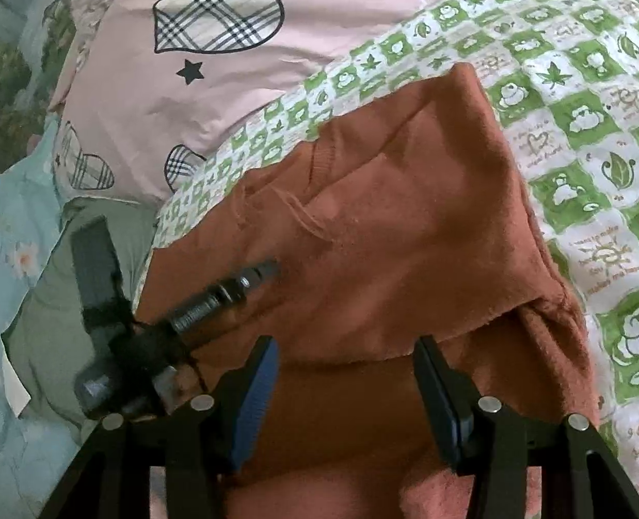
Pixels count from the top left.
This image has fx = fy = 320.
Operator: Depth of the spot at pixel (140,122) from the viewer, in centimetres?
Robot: 47.4 centimetres
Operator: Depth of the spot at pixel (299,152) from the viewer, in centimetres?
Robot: 33.7 centimetres
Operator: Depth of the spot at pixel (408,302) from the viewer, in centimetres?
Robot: 17.7 centimetres
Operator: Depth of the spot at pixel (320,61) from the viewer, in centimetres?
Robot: 40.0 centimetres
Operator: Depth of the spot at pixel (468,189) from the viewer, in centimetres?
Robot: 17.7 centimetres
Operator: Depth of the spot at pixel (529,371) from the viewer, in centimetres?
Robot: 10.9 centimetres
